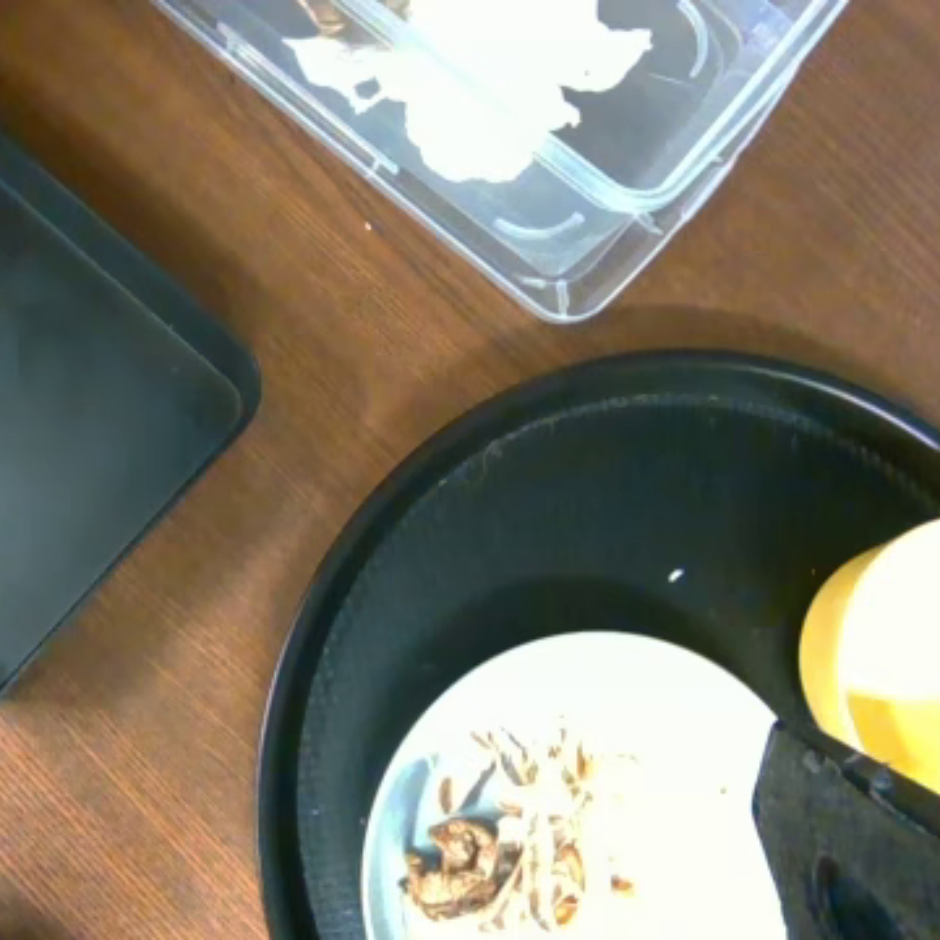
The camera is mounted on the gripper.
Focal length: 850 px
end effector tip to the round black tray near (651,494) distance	30 centimetres
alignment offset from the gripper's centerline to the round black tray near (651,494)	13 centimetres right, 10 centimetres down
